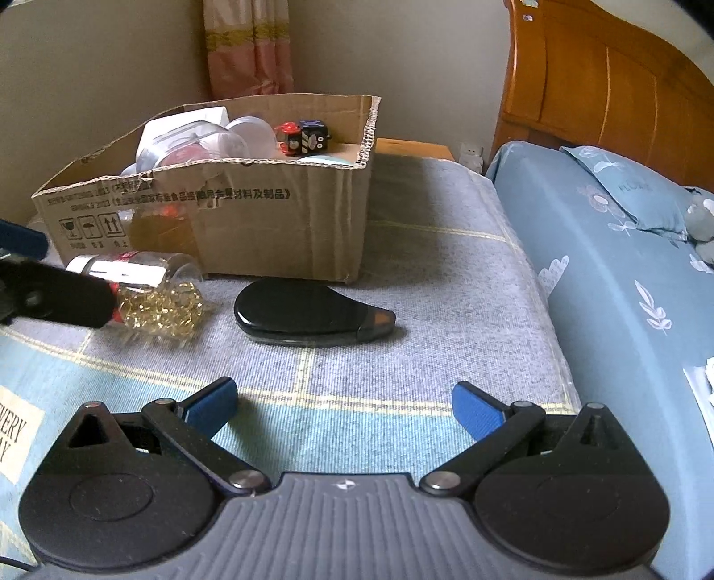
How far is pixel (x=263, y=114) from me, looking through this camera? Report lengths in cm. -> 34 centimeters
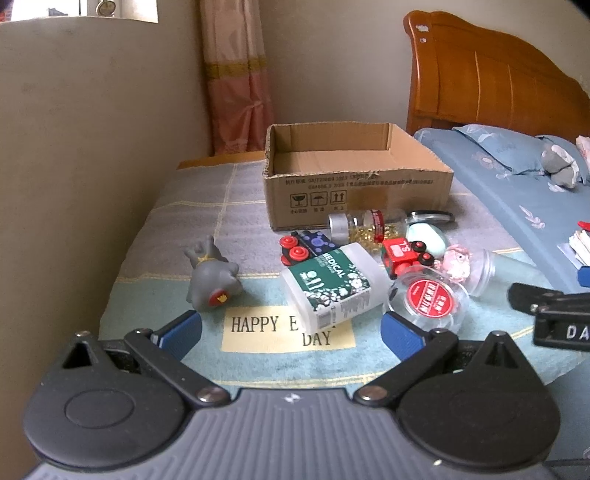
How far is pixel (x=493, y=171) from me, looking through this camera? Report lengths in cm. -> 76 centimeters
